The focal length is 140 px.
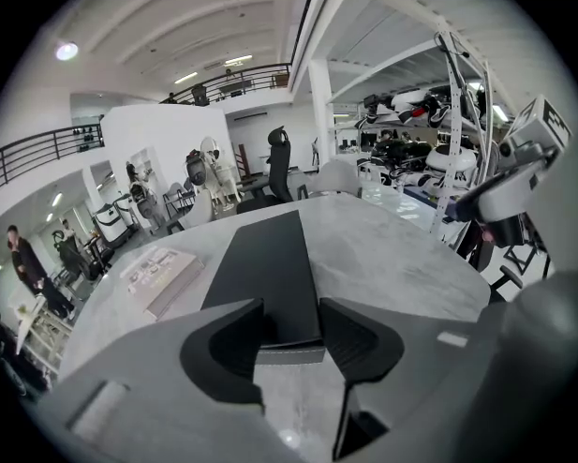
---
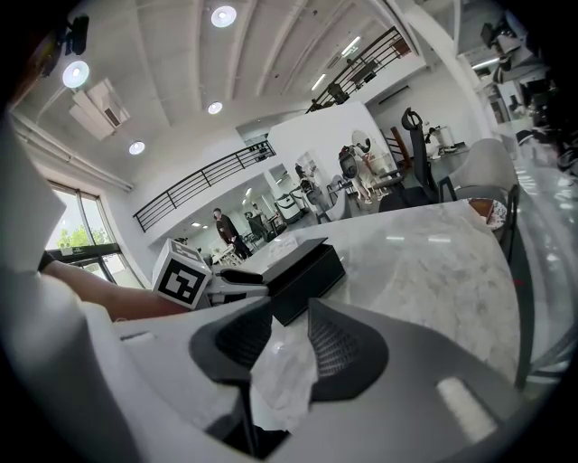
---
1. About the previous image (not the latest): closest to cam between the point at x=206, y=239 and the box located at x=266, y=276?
The box located at x=266, y=276
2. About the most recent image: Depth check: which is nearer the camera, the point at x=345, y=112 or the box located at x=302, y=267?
The box located at x=302, y=267
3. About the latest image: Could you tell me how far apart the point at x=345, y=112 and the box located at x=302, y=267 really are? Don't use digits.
Four hundred two centimetres
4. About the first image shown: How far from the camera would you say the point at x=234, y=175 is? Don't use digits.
Three hundred six centimetres
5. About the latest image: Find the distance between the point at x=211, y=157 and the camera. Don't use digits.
Four hundred fifty-six centimetres
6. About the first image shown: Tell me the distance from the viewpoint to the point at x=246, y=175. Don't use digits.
Four hundred seventy-three centimetres
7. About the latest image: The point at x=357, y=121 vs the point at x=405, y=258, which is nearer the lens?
The point at x=405, y=258
